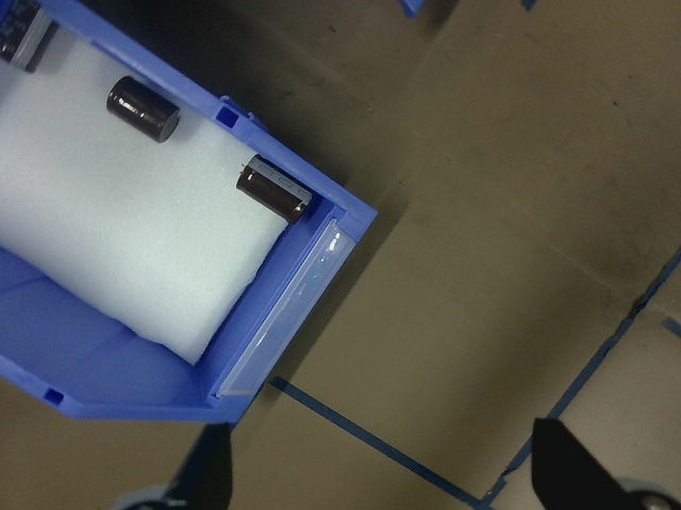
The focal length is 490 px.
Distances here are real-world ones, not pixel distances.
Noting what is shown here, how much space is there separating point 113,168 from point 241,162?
9.1 cm

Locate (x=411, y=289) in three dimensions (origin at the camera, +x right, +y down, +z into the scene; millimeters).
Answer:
(57, 30, 423)

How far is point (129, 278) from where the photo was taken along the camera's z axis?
0.367m

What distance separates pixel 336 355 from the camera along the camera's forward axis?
43.0 centimetres

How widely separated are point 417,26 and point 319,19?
77 mm

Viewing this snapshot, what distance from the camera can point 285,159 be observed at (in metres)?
0.282

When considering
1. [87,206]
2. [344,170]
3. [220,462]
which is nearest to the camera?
[220,462]

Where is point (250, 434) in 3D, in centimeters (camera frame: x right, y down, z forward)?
(-8.4, 16.0, 43.8)

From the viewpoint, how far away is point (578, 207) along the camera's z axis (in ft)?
1.361

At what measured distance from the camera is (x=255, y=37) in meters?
0.386

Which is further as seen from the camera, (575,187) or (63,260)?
(575,187)

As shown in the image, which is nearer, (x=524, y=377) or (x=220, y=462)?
(x=220, y=462)

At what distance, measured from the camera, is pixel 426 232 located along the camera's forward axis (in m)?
0.415

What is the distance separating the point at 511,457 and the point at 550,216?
0.721 ft

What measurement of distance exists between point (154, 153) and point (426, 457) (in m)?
0.343

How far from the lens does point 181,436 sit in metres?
0.434

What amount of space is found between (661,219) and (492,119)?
0.558ft

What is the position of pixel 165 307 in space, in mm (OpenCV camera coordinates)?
(-136, 40, 372)

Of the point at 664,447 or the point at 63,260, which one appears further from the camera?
the point at 664,447

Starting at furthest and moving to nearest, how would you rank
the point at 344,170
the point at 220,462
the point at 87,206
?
the point at 344,170, the point at 87,206, the point at 220,462

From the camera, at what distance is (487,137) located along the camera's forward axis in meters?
0.405

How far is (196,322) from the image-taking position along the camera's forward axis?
375 millimetres

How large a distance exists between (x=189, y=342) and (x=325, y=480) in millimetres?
184
